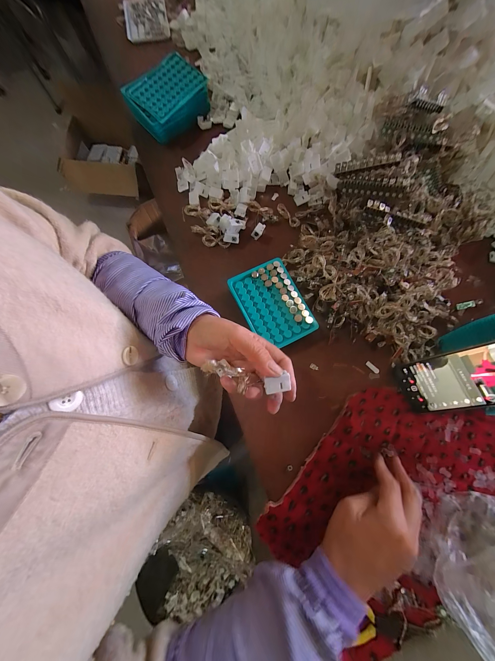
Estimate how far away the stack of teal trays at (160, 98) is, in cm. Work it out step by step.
Opposite edges: (136, 121), (203, 75)
Real size ≈ 15.7 cm
Apparent size = sqrt((203 - 136)^2 + (121 - 75)^2) = 81 px
Focal length ≈ 210 px
Distance from the camera = focal length * real size / apparent size = 210 * 15.7 / 81 = 40.7 cm
